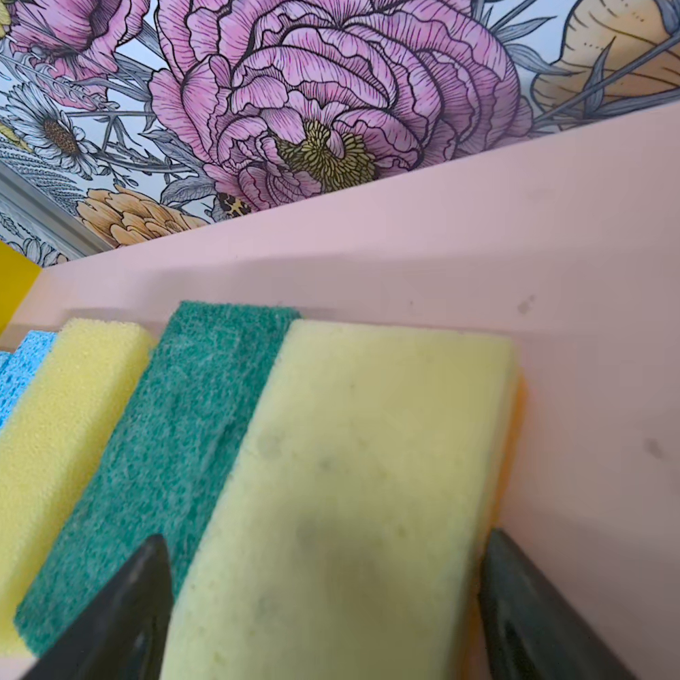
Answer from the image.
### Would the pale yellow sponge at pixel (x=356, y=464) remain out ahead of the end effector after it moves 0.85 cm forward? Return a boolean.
True

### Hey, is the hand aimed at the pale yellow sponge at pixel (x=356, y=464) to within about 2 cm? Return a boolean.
True

